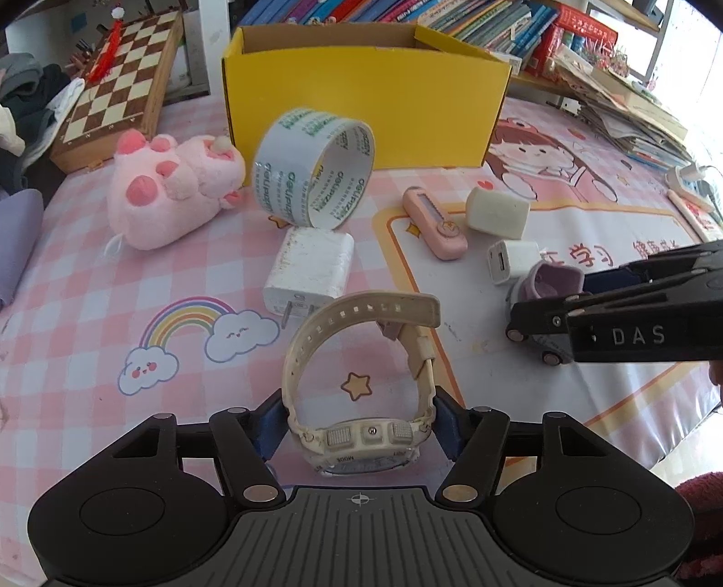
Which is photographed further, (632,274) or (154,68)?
(154,68)

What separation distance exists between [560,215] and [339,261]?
0.786 ft

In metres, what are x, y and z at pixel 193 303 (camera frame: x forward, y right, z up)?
(0.198, -0.107, -0.005)

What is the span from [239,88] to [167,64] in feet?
0.943

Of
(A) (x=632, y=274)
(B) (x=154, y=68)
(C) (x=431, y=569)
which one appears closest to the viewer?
(C) (x=431, y=569)

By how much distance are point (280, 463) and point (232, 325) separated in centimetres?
8.6

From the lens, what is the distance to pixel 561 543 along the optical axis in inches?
1.52

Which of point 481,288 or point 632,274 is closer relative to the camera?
point 632,274

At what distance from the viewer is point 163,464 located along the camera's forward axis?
61 mm

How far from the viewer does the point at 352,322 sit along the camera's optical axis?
0.152 metres

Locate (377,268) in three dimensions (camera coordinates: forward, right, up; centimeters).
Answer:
(22.6, 1.1, 1.6)

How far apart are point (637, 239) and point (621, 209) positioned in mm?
57

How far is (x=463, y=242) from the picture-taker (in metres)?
0.229

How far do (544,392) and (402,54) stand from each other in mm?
254

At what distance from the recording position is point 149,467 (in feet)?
0.194

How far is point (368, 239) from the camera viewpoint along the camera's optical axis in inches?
9.53

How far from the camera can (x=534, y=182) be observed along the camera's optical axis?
323mm

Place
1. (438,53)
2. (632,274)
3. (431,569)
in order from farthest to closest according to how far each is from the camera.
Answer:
(438,53) > (632,274) > (431,569)

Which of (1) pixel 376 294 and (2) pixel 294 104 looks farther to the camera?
(2) pixel 294 104

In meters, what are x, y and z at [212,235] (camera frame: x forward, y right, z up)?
(0.236, -0.111, 0.044)

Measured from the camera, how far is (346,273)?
19.1 cm

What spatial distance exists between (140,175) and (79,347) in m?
0.122

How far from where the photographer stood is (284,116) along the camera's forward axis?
0.629ft
